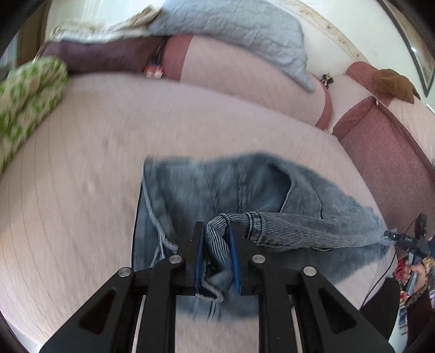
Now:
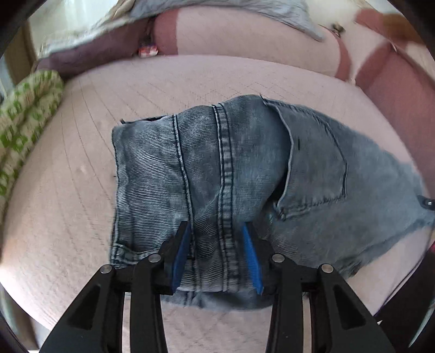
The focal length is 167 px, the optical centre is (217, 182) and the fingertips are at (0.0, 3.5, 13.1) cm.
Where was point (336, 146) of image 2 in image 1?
[314, 190]
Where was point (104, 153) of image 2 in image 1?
[114, 177]
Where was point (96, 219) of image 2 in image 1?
[110, 245]
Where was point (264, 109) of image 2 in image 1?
[268, 164]
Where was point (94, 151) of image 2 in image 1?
[102, 172]
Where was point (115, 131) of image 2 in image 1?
[149, 168]
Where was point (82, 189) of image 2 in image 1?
[90, 210]
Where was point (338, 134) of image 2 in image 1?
[315, 181]
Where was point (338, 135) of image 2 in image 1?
[315, 182]
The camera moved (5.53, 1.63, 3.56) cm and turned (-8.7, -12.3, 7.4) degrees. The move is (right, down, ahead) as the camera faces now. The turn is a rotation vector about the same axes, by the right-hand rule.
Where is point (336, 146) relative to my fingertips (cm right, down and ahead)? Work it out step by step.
Same point in image 1: (314, 190)
Lens distortion: too large to triangulate
Depth by eye ≈ 15.4 cm
Right of the camera ≈ 13.9 cm
Down from the camera ≈ -4.2 cm
From the fingertips = (right, down, depth) − fingertips = (13.9, -4.2, 15.4) − (0.0, 3.5, 13.1) = (13.9, -7.7, 2.3) cm
Between the fingers? no
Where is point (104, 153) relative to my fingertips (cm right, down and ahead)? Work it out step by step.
Same point in image 1: (114, 177)
Lens distortion: too large to triangulate
Depth by eye ≈ 18.6 cm
Right of the camera ≈ -15.2 cm
Down from the camera ≈ -3.9 cm
From the fingertips = (right, down, depth) − fingertips = (-15.2, -3.9, 18.6) − (0.0, 3.5, 13.1) = (-15.2, -7.4, 5.5) cm
Between the fingers? no
